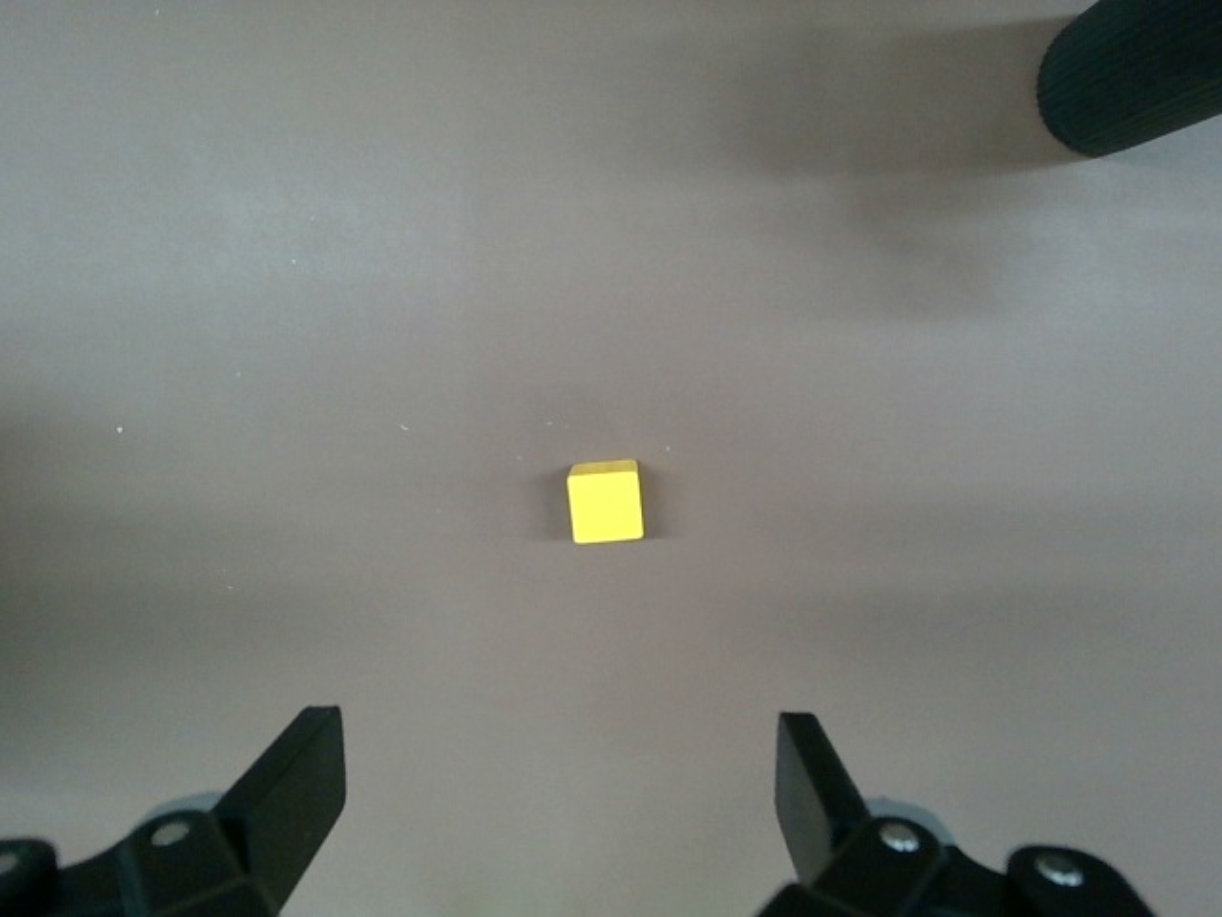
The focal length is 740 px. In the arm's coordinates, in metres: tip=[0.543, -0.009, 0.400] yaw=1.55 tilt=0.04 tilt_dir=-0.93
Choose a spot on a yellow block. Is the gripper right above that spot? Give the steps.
Yellow block: at (604, 488)
Going straight down, the gripper lands at: (610, 477)
Error right in the picture ≈ -0.004 m
Error up in the picture ≈ -0.007 m
Picture right, in the arm's axes = (cos(yaw), sin(yaw)) = (cos(1.55), sin(1.55)) = (0.021, 1.000)
Picture up, in the arm's axes = (-sin(yaw), cos(yaw)) = (-1.000, 0.021)
Move = error right × picture right + error up × picture up = -0.004 × (0.021, 1.000) + (-0.007) × (-1.000, 0.021) = (0.007, -0.004) m
Goal = tip + move = (0.543, -0.009) + (0.007, -0.004) = (0.550, -0.013) m
Length of the move = √(0.007² + (-0.004)²) = 0.008 m
Lined up (within 0.02 m)? 0.008 < 0.02, so yes
